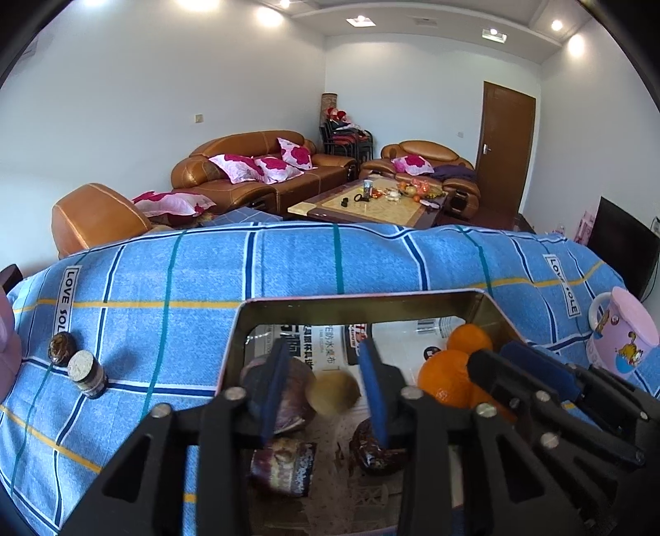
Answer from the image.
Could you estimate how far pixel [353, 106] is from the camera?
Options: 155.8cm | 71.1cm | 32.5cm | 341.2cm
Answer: 341.2cm
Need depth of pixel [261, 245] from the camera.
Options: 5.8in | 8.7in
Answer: 8.7in
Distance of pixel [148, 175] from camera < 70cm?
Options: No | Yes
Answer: No
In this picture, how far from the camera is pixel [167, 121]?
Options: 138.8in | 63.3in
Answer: 63.3in
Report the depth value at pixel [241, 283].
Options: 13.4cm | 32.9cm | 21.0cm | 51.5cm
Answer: 21.0cm
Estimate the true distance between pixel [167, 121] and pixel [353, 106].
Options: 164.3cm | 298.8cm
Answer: 298.8cm
